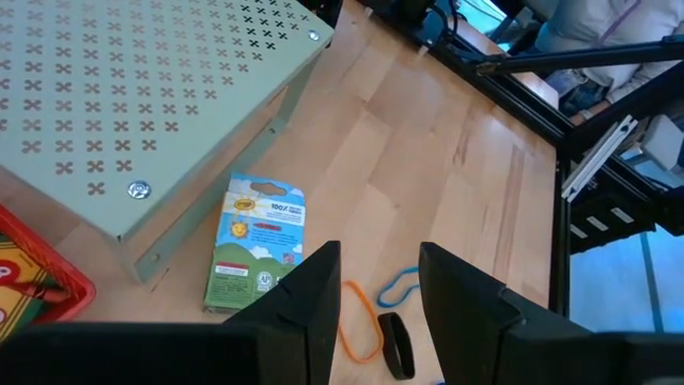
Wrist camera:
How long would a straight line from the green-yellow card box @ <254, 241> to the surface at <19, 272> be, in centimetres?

14.8 cm

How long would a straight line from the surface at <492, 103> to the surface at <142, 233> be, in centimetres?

54.9 cm

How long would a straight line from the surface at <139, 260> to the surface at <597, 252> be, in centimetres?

233.1 cm

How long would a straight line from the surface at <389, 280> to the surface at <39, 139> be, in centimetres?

29.3 cm

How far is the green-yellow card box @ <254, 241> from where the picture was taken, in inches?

11.2 in

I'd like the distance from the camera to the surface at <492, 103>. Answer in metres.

0.586 m

